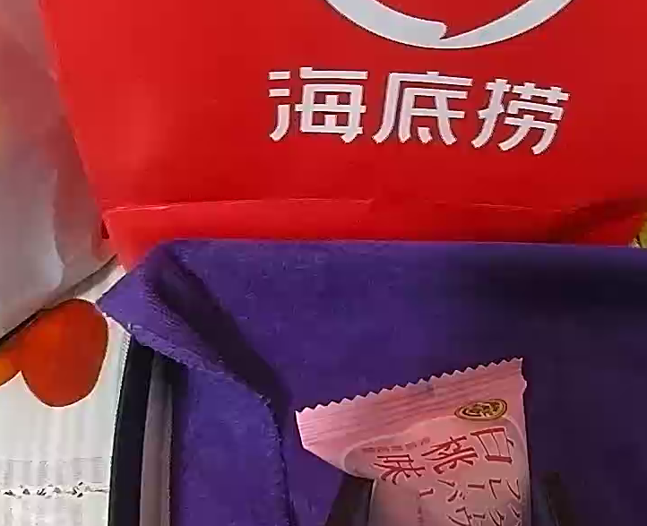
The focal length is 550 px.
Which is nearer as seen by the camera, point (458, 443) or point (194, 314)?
point (458, 443)

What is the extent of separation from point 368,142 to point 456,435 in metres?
0.105

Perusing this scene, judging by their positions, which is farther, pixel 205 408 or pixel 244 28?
pixel 205 408

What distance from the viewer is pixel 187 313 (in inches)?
7.34

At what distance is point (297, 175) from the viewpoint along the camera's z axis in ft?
0.619

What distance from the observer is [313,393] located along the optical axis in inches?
7.69

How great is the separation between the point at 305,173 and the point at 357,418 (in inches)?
3.81

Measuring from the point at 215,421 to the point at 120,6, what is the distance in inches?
5.27

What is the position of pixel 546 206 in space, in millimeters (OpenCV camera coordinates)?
(83, -23, 197)

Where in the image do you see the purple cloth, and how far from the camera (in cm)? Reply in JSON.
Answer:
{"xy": [641, 353], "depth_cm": 20.4}

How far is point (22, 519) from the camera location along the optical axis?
0.165 m

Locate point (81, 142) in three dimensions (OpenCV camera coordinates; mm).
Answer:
(-82, -42, 170)

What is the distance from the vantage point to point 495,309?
8.29 inches

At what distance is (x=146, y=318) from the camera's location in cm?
17.6

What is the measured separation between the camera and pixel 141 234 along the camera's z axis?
202 mm

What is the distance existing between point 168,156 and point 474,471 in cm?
13.8

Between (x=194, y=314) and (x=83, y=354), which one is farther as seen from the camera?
(x=83, y=354)

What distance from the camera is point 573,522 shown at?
0.080m
